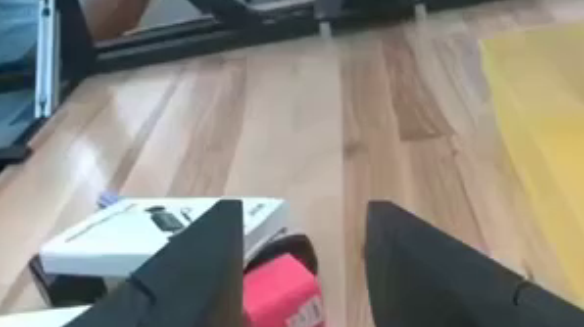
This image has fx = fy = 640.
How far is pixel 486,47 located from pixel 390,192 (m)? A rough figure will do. Approximately 0.12 m
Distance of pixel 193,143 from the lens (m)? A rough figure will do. Approximately 0.55 m
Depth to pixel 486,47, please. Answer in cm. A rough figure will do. Approximately 44 cm
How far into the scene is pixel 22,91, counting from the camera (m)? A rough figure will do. Approximately 0.79 m
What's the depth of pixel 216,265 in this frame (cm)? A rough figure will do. Approximately 8 cm
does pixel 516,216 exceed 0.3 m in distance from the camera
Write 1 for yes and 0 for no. 1
